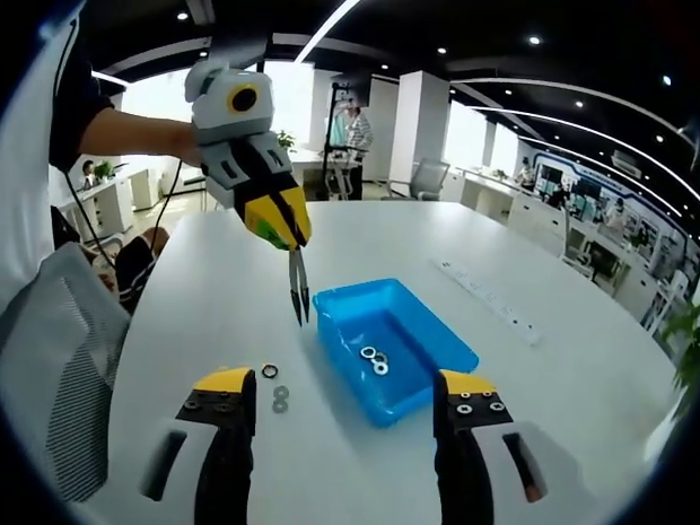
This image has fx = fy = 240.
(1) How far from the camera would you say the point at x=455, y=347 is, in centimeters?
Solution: That's 22.8 cm.
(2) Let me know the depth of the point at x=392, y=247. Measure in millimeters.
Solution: Estimated at 536 mm.
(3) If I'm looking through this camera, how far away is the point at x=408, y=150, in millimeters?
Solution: It's 3892 mm away.
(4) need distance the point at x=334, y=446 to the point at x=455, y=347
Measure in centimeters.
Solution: approx 15.9 cm
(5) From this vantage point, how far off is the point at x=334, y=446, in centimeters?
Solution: About 16.5 cm from the camera.
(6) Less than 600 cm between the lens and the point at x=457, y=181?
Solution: Yes.
